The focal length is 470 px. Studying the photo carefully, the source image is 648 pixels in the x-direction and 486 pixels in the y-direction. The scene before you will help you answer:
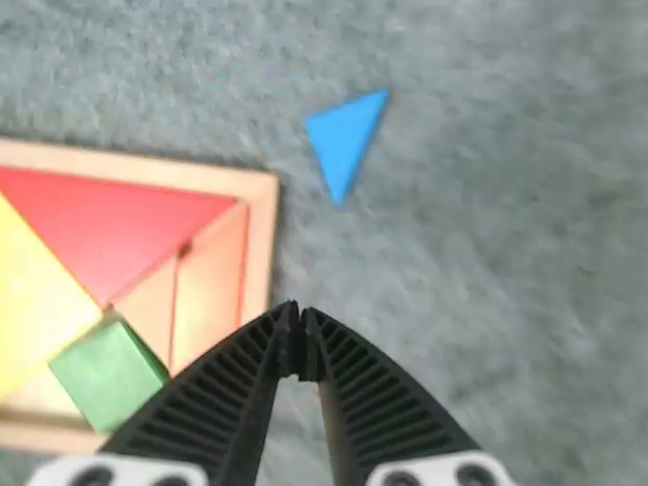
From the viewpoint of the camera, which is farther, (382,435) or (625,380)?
(625,380)

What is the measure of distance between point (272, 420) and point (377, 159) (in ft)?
0.403

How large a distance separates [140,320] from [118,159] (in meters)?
0.067

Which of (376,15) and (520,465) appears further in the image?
(520,465)

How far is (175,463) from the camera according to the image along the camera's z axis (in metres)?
0.075

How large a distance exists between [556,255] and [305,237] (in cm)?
10.6

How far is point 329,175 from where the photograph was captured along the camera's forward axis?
0.193 m

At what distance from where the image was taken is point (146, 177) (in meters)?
0.186

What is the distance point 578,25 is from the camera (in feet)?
0.613

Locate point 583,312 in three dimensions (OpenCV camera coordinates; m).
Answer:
(0.111, 0.030, 0.203)

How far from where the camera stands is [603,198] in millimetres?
196

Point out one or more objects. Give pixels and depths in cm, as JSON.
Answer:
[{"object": "blue triangle", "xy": [346, 136], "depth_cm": 19.0}]

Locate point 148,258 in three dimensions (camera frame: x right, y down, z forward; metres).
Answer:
(-0.072, 0.006, 0.193)

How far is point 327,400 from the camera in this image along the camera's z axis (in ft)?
0.328

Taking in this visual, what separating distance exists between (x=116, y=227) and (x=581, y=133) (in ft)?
0.632

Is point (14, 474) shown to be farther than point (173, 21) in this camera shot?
Yes

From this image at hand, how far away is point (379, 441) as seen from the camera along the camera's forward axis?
8.3cm

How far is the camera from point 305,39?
18.8cm
